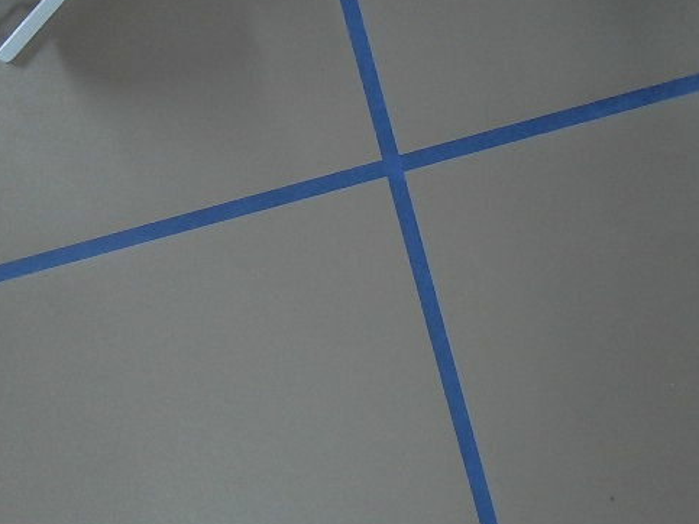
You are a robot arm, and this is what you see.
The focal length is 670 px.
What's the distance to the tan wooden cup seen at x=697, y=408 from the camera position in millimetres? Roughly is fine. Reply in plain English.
I don't see the tan wooden cup anywhere in the frame.
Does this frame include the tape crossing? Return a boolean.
True
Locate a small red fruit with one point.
No small red fruit in view, so I can't say.
